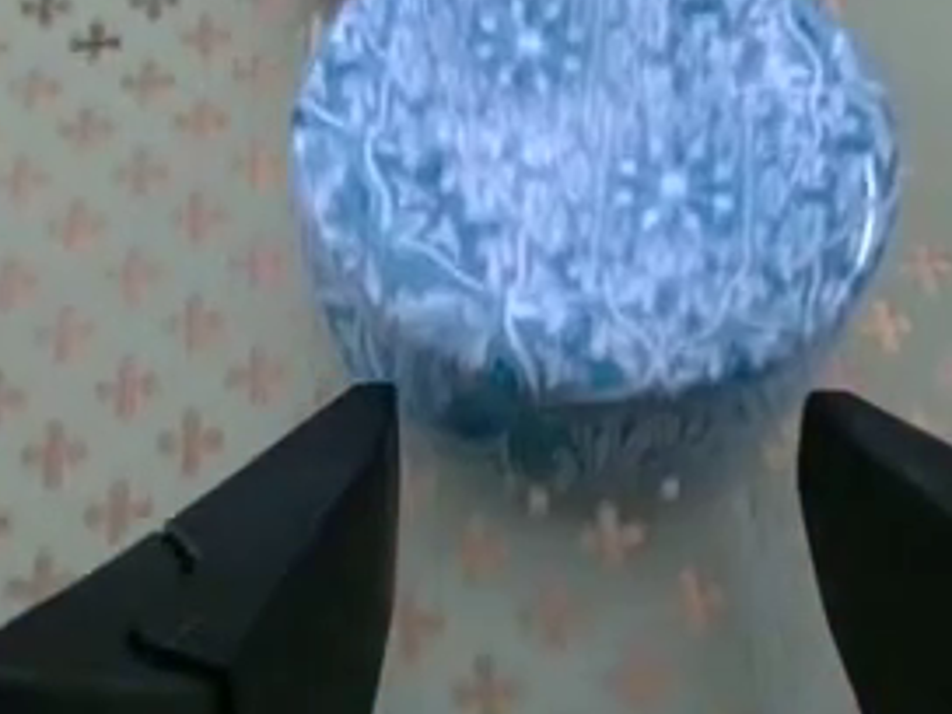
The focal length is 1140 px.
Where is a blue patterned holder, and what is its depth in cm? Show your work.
Location: (600, 159)
Endpoints: (322, 39), (839, 332)
Span in the image = √((839 − 322)² + (332 − 39)²) = 594 px
True span ≈ 5.9 cm
Distance from the camera = focal length × true span ÷ span in the image = 1140 × 5.9 ÷ 594 = 11.3 cm
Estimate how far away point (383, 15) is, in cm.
11.9
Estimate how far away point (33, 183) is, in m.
0.154
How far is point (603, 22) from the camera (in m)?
0.121
